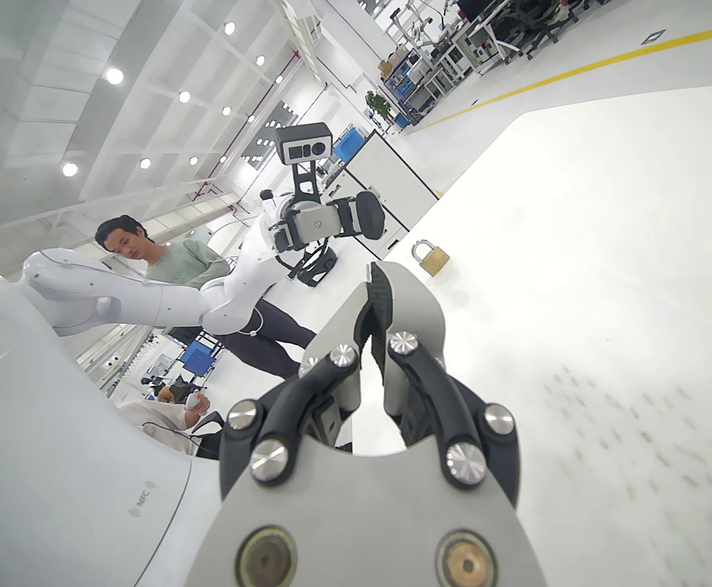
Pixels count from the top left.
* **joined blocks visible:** no
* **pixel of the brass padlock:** (430, 257)
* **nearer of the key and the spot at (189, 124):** not in frame
